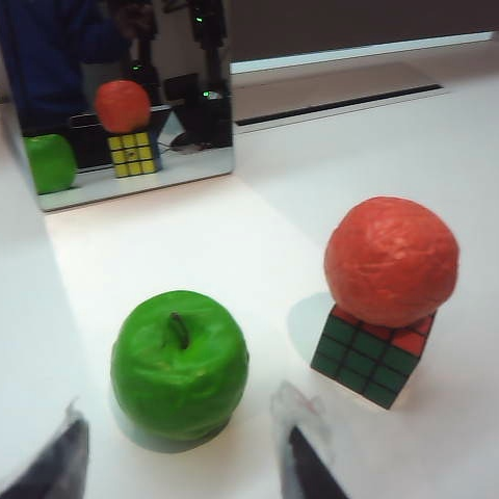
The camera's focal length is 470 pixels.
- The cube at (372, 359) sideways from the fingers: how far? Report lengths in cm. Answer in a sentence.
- The side-to-side move that centers the gripper on the cube at (372, 359) is 9.7 cm right.
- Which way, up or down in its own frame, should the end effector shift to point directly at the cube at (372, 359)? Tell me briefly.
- It's down.
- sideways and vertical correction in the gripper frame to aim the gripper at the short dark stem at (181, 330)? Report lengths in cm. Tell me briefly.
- It's 1.8 cm left and 8.5 cm down.
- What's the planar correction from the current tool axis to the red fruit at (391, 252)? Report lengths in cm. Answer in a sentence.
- It's 9.2 cm right and 4.0 cm down in the gripper's frame.
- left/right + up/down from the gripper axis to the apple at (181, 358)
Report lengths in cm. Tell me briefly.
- Move the gripper 1.7 cm left and 9.1 cm down.
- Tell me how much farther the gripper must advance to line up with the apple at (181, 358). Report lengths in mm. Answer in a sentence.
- Projected onto the approach axis, the distance from the fingertips to the apple at (181, 358) comes to 125 mm.
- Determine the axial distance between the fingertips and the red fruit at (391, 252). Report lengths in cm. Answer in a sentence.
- The axial distance from the jaws to the red fruit at (391, 252) is 15.0 cm.
